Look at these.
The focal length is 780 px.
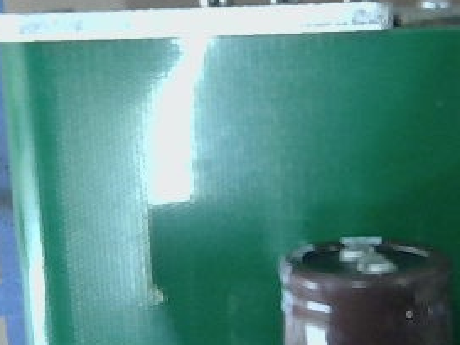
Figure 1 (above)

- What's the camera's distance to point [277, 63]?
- I'd say 0.152 m.
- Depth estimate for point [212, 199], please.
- That's 0.160 m.
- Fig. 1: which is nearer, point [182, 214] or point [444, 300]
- Point [444, 300], it seems.
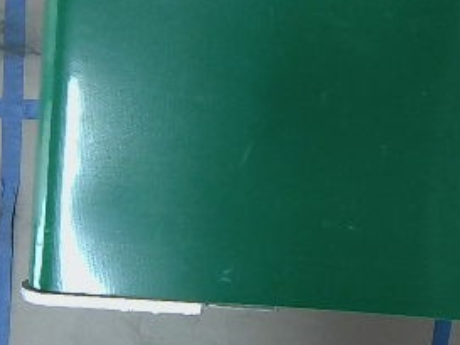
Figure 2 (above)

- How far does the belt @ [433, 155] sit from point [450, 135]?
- Estimated: 0.012 m.
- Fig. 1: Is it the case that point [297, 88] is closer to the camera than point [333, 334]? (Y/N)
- N.
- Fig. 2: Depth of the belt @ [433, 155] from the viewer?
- It's roughly 0.346 m from the lens.
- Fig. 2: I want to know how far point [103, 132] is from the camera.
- Around 0.347 m.
